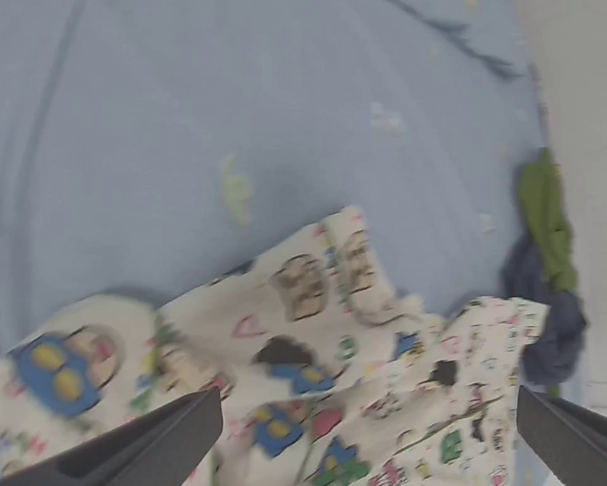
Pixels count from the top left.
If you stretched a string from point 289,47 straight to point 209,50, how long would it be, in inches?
3.2 inches

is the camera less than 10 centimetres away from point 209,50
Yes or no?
no

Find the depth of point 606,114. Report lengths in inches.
24.3 inches

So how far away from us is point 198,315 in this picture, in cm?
20.9 centimetres

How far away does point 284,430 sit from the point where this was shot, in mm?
199 millimetres

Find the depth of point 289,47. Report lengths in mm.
284 millimetres

